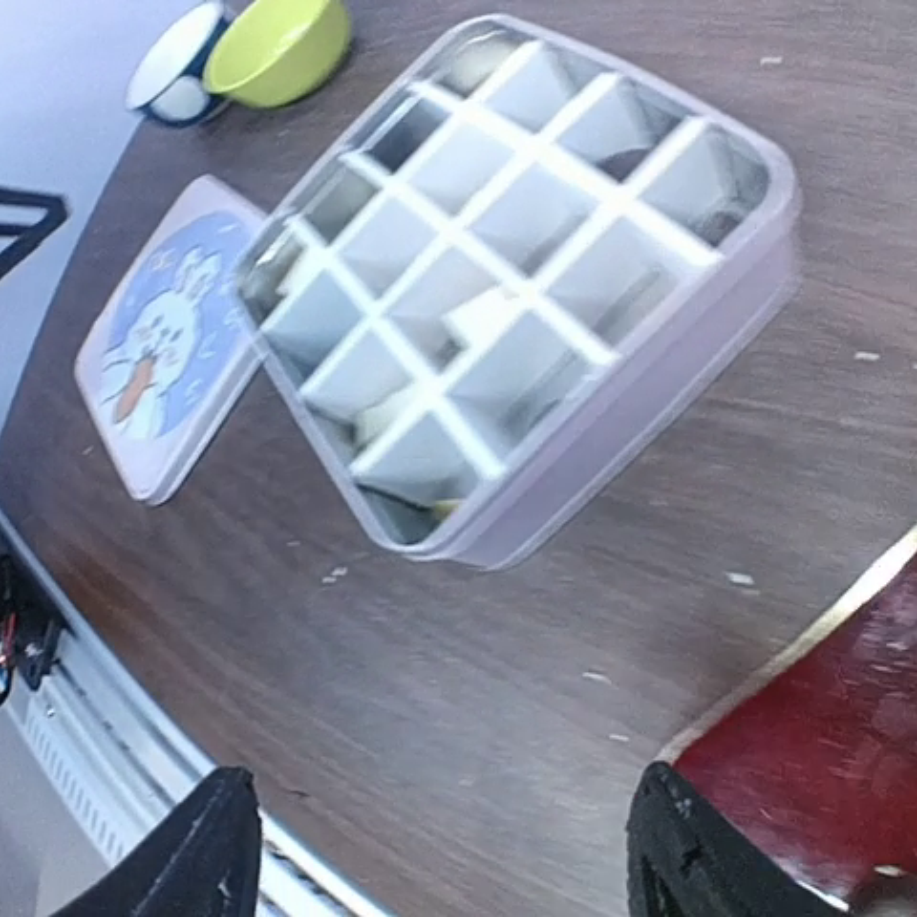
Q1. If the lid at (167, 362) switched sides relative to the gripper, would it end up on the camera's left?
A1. no

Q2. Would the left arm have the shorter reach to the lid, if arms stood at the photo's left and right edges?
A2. yes

